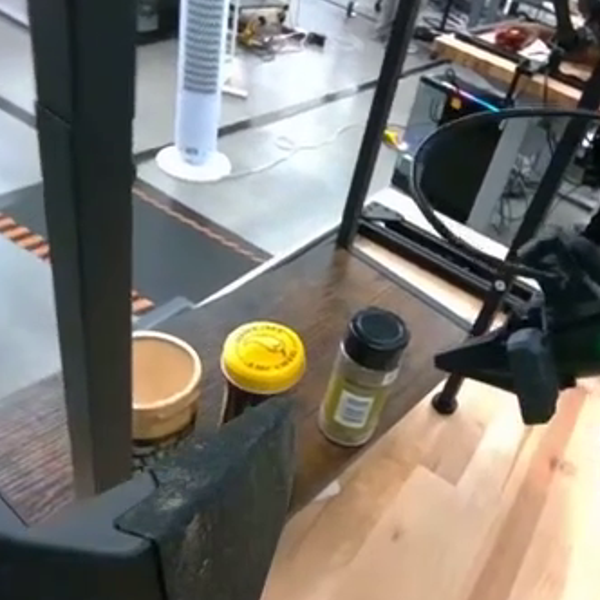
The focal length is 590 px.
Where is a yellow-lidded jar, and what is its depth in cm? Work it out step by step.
Position in the image: (264, 351)
Edges: (223, 372), (304, 370)
Apparent size = √((304 − 223)² + (372 − 370)²) = 81 px
Real size ≈ 4.8 cm
Distance = focal length × real size ÷ apparent size = 590 × 4.8 ÷ 81 = 35.0 cm
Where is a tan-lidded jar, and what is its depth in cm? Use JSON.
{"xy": [167, 365], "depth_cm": 32.6}
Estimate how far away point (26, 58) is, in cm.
294.1
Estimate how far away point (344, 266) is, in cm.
64.2
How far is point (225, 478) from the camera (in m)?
0.075
